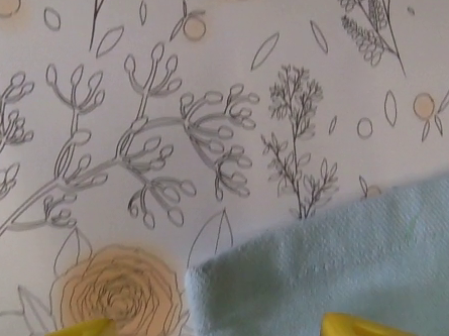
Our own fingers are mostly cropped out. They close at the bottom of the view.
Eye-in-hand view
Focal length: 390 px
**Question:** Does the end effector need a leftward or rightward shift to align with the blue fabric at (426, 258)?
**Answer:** Right.

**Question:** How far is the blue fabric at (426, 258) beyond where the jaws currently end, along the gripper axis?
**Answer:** 4.5 cm.

